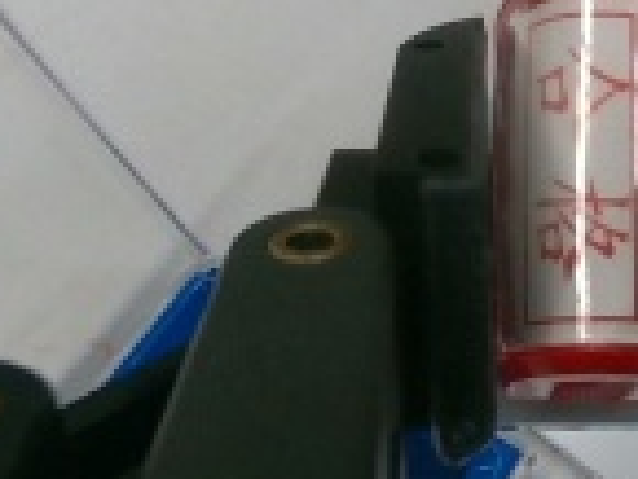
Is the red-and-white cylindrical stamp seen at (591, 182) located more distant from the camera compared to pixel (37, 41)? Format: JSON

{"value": false}

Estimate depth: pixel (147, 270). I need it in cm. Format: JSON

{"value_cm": 24.3}

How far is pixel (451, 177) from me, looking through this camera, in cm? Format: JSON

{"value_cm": 8.3}

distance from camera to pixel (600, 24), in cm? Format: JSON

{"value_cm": 10.1}

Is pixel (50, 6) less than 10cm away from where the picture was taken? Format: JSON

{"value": false}

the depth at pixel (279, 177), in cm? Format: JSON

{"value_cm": 25.0}

